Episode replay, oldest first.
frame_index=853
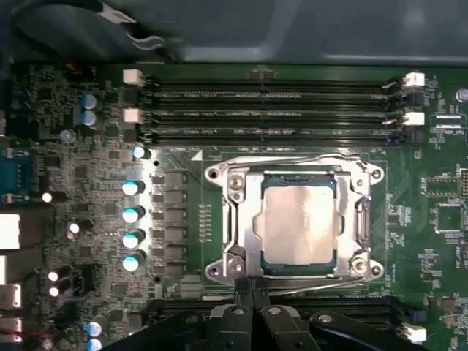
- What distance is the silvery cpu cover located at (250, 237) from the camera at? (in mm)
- 161 millimeters
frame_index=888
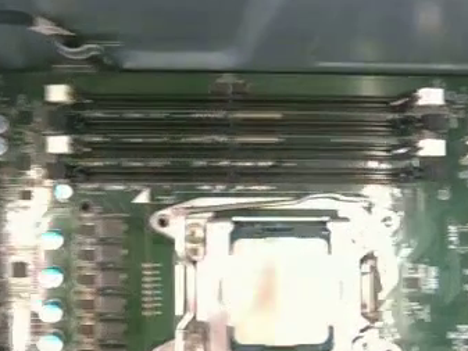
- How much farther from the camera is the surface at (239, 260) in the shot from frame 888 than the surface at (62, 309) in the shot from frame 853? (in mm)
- 67 millimeters
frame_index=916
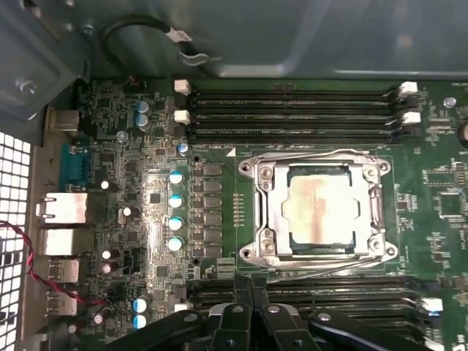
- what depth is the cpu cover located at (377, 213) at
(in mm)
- 187 millimeters
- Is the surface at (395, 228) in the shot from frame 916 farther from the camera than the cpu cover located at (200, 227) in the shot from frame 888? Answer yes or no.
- no
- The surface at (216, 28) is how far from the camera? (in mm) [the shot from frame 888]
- 195 millimeters
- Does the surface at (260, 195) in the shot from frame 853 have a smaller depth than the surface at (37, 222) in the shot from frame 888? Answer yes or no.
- yes
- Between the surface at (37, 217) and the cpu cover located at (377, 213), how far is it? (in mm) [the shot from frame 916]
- 202 millimeters
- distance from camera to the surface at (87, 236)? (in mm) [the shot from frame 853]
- 164 millimeters
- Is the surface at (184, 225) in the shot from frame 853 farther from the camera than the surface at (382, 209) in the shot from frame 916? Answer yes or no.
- no
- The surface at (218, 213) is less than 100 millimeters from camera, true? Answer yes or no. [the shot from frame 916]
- no
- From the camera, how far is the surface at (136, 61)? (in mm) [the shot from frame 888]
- 230 millimeters
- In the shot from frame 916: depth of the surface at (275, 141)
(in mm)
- 196 millimeters
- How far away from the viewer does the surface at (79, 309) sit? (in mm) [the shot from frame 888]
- 220 millimeters
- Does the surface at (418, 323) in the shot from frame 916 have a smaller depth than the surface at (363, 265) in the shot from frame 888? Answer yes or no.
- yes
